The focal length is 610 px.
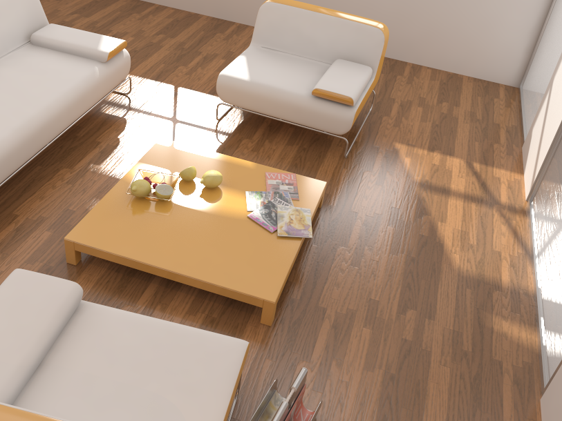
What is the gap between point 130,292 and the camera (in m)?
2.75

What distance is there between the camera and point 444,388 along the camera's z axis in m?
2.55

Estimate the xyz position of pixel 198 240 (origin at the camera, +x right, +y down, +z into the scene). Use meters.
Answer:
(-0.39, 0.14, 2.86)

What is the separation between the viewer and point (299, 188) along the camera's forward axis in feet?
10.9

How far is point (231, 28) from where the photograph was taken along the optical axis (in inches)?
215

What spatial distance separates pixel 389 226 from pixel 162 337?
1665mm

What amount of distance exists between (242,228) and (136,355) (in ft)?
3.44

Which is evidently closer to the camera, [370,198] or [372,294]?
[372,294]

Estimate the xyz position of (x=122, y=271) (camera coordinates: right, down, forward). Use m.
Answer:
(-0.73, 0.28, 2.85)

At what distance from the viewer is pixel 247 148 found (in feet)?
12.7

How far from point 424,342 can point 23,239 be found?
193 cm

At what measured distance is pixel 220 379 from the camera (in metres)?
2.02

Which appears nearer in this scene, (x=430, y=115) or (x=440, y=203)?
(x=440, y=203)

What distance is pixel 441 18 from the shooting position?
16.6 ft

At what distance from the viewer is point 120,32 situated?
5078 mm

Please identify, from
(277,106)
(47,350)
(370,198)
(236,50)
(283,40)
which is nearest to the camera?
(47,350)

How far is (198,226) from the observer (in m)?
2.94

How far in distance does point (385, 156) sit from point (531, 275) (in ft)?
4.01

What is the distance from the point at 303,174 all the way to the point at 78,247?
146cm

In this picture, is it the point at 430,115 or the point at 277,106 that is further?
the point at 430,115

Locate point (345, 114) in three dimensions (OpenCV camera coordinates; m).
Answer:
(0.39, -0.59, 3.72)

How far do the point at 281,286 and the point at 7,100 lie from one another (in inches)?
71.1

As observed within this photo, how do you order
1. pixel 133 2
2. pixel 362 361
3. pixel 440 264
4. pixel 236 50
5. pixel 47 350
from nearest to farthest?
pixel 47 350
pixel 362 361
pixel 440 264
pixel 236 50
pixel 133 2
